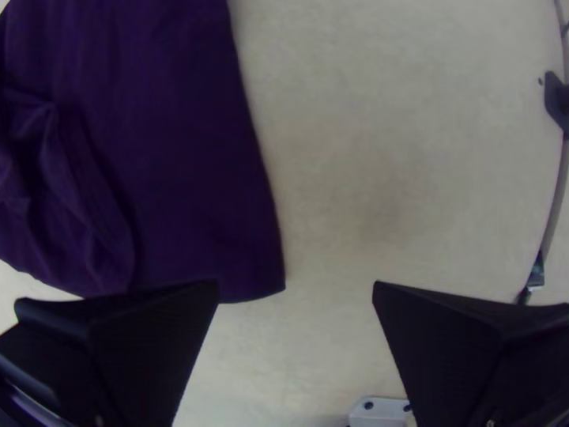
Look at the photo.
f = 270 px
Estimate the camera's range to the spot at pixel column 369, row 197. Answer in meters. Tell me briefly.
Looking through the camera, the spot at pixel column 369, row 197 is about 0.146 meters away.
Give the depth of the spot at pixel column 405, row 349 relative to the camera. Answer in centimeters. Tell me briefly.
The spot at pixel column 405, row 349 has a depth from the camera of 7.9 centimeters.
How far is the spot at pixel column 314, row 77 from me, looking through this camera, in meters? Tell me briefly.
The spot at pixel column 314, row 77 is at a depth of 0.137 meters.
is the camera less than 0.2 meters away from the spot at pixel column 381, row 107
Yes
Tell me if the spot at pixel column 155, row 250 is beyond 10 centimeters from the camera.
Yes
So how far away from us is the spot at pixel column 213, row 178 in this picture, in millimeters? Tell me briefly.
The spot at pixel column 213, row 178 has a depth from the camera of 142 millimeters.
